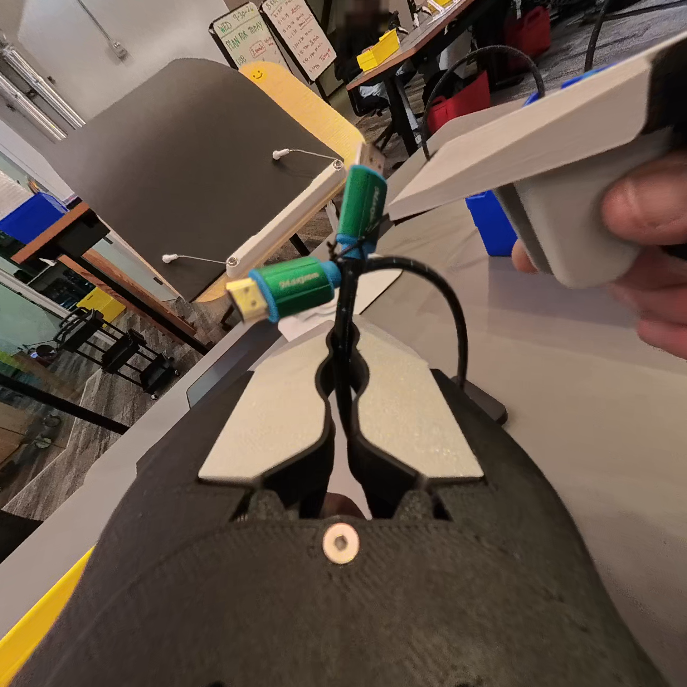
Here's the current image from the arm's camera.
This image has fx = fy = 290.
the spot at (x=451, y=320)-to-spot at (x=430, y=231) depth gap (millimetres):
140
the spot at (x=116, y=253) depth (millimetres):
3220
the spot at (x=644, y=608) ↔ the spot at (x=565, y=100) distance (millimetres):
253
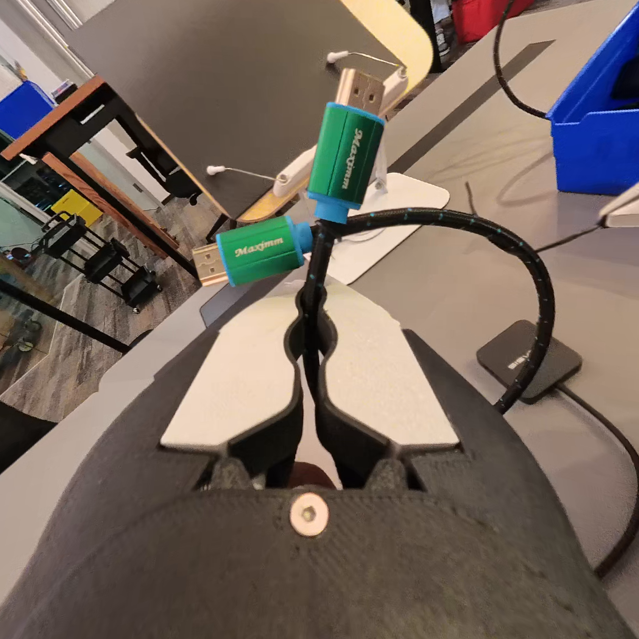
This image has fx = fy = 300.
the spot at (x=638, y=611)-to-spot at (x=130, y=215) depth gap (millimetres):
1495
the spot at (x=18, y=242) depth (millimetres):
3603
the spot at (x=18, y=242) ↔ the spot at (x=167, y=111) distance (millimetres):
4836
